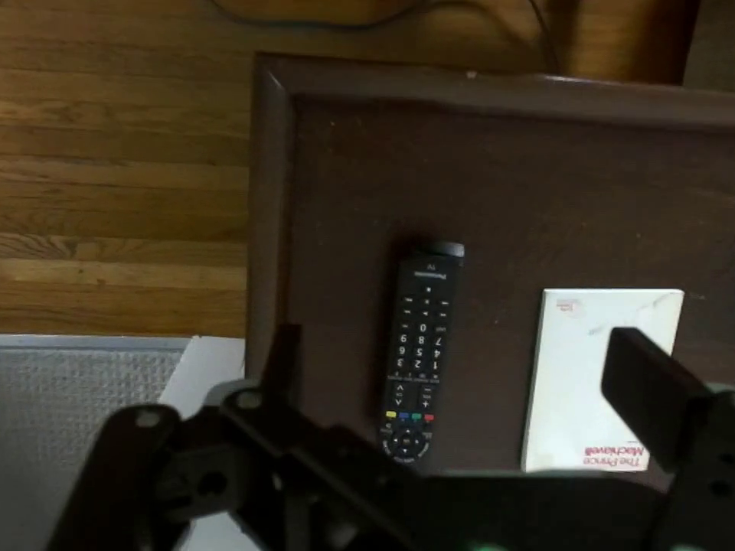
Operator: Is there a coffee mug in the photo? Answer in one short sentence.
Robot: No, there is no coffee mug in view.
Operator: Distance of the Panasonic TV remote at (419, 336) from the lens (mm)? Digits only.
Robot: 460
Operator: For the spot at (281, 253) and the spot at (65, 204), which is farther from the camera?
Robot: spot at (65, 204)
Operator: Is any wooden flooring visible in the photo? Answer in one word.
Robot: Yes
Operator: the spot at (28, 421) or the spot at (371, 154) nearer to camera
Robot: spot at (371, 154)
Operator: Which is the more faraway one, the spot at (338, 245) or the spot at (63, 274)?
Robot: spot at (63, 274)
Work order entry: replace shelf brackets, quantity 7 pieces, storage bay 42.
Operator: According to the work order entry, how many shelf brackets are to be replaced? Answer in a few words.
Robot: 7 pieces
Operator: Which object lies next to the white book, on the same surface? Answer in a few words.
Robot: A black remote control
